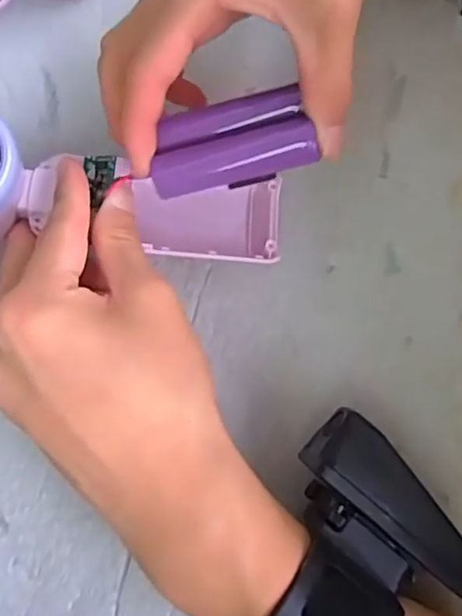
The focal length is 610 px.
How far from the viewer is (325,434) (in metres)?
0.248

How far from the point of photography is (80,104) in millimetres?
290

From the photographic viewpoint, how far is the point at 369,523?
232 millimetres

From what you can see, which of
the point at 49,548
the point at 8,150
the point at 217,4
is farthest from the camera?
the point at 49,548

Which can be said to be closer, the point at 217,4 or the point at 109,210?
the point at 217,4

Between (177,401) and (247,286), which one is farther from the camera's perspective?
(247,286)

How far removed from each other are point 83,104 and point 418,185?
0.166m

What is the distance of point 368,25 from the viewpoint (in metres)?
0.289

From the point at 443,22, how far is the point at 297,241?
135 millimetres

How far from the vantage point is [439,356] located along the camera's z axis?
273mm

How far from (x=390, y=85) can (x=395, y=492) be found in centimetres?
18.0

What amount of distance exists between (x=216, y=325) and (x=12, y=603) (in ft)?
0.449

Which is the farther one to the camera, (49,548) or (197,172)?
(49,548)

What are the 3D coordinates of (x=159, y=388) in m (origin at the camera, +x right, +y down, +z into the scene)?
(-0.023, 0.024, 0.203)

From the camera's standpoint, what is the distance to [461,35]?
28.6 centimetres

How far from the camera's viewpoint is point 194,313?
0.905ft

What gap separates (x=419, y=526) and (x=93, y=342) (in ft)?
0.446

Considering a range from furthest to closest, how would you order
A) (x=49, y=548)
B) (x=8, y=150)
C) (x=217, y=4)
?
1. (x=49, y=548)
2. (x=8, y=150)
3. (x=217, y=4)

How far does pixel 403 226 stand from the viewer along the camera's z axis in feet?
0.911

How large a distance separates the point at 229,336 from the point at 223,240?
0.042 metres

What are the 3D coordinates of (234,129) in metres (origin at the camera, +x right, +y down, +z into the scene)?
(0.002, -0.072, 0.235)

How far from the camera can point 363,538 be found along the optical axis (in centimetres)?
23.1

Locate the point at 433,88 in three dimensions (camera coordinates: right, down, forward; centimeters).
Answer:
(9.7, -10.6, 28.2)
